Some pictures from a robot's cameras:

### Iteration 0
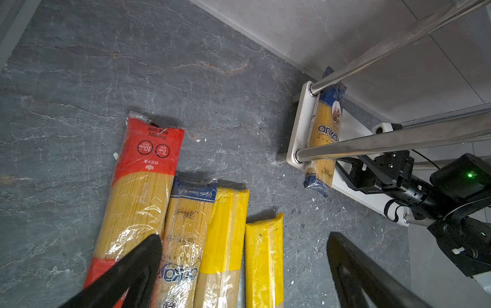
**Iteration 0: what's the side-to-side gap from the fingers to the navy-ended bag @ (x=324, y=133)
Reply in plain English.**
0.168 meters to the right.


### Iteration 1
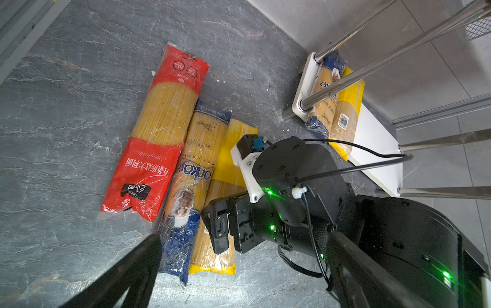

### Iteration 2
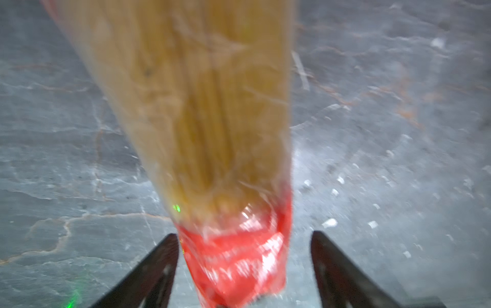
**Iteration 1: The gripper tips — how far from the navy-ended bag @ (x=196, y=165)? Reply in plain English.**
0.222 meters from the fingertips.

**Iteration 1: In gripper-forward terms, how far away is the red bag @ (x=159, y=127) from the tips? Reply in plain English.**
That'd be 0.205 meters.

